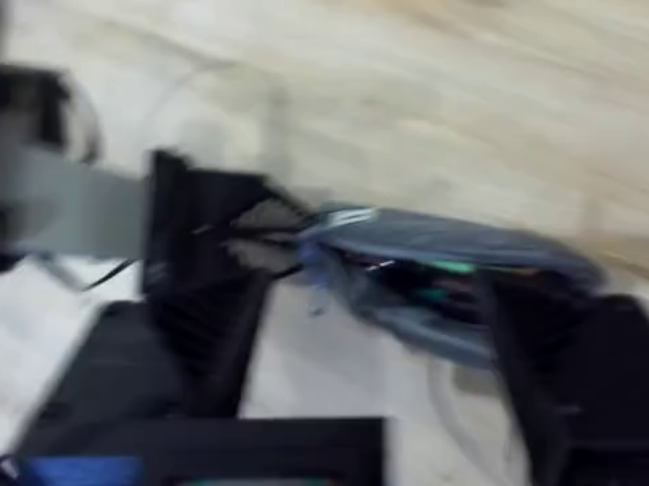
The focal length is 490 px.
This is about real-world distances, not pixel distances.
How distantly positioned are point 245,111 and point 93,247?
239 mm

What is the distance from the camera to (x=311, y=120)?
45.8 centimetres

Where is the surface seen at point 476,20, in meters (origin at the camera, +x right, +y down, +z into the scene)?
(0.129, -0.189, 0.408)

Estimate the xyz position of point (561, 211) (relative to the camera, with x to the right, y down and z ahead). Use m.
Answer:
(0.187, -0.025, 0.376)

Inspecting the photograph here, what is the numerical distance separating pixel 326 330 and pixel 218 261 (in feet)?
0.45

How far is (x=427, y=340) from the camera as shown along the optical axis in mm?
356

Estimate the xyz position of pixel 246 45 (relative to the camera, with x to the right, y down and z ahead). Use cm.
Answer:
(-7.5, -19.3, 48.6)

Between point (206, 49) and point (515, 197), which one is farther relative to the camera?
point (206, 49)

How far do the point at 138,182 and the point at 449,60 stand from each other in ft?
0.89

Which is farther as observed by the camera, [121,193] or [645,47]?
[645,47]

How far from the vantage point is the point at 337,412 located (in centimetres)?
43.4

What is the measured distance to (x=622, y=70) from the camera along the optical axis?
0.36 metres

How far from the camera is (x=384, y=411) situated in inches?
16.51

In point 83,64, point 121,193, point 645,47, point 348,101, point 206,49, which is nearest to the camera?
point 121,193

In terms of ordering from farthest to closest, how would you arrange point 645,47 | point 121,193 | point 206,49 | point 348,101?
point 206,49
point 348,101
point 645,47
point 121,193

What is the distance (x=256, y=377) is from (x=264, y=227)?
14.0 centimetres

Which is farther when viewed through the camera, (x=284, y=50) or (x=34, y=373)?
(x=34, y=373)

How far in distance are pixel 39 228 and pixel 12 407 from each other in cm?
41.3

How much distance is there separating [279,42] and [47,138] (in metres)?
0.27

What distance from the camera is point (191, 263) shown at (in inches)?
13.48

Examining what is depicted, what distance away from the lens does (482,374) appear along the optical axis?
391 mm

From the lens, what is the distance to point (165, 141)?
1.687 ft

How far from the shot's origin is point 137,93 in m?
0.53
